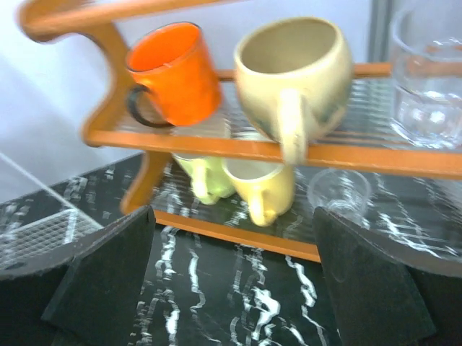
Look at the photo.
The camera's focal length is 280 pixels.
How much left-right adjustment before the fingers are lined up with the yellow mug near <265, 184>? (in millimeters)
right: 37
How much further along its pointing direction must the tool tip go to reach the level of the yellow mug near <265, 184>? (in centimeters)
11.3
